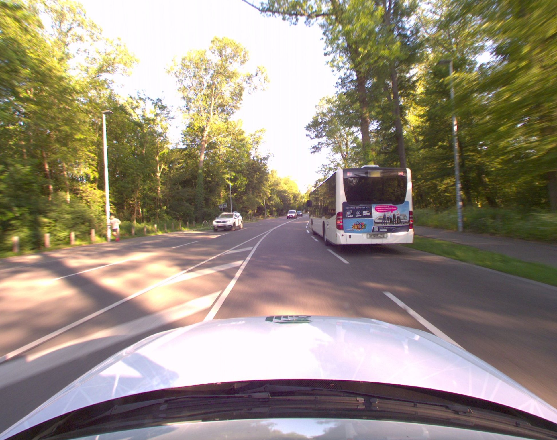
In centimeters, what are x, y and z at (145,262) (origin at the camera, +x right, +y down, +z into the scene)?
(-441, 137, 937)

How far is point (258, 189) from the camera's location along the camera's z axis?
216 ft

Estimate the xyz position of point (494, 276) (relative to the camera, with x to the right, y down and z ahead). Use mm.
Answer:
(4652, 1201, 5935)

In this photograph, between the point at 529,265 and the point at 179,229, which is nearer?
the point at 529,265

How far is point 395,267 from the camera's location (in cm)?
736

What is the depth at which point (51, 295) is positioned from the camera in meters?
5.68

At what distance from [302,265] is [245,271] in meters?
1.62

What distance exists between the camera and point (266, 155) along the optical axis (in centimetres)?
6955

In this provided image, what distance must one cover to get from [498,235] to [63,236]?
22.4 metres

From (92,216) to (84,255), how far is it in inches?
402

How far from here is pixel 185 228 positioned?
111ft

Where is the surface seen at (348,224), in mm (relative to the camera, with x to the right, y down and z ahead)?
(2113, 114, 8285)

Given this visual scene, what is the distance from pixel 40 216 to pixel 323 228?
590 inches

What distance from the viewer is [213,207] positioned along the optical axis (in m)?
49.0

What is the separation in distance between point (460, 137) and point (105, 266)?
13876 mm

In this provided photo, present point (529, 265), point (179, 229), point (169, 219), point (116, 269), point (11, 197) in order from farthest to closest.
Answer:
point (169, 219) → point (179, 229) → point (11, 197) → point (116, 269) → point (529, 265)

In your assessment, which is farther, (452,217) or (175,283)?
(452,217)

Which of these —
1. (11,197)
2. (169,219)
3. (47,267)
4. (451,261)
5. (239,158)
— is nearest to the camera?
(451,261)

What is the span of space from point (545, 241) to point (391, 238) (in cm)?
569

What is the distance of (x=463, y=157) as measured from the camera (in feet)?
68.0

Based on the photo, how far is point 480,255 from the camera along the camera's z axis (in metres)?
7.59

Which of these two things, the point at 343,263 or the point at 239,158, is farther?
the point at 239,158

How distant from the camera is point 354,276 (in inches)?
256
